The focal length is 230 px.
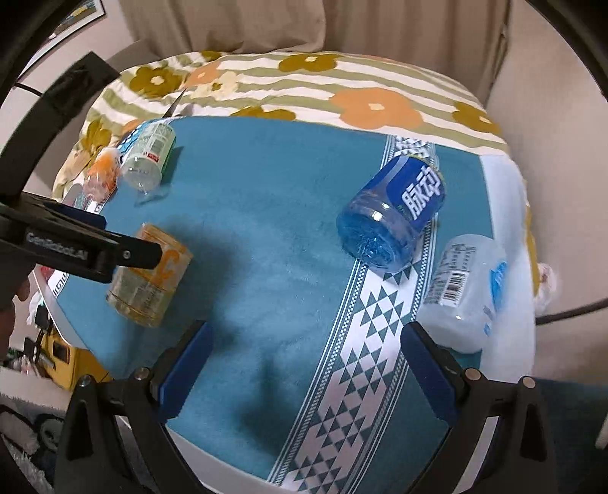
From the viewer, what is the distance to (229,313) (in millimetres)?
192

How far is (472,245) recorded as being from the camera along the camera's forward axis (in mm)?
139

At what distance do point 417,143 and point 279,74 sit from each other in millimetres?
787

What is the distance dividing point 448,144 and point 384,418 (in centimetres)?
64.9

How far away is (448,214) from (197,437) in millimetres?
330

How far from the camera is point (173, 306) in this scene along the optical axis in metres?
0.198

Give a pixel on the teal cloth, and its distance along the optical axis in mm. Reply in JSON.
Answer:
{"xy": [266, 235], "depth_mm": 221}

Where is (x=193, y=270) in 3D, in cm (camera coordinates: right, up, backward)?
(-11.0, -1.1, -21.2)

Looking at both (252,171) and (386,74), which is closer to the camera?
(252,171)

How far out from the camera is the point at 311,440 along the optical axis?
14.3cm

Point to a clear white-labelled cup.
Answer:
[467, 288]

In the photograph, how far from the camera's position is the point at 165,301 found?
17.8 centimetres

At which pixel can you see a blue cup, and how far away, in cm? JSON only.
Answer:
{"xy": [395, 217], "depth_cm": 14.8}

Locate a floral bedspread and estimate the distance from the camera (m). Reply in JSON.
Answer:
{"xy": [304, 83], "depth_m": 0.672}

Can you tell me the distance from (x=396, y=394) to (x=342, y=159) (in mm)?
249

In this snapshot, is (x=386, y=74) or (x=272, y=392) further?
(x=386, y=74)

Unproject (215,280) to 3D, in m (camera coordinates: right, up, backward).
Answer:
(-0.083, -0.020, -0.206)

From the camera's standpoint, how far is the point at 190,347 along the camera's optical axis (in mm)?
83

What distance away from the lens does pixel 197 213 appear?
0.240 meters

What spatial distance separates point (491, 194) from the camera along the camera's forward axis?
214 millimetres

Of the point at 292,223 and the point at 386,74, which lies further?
the point at 386,74
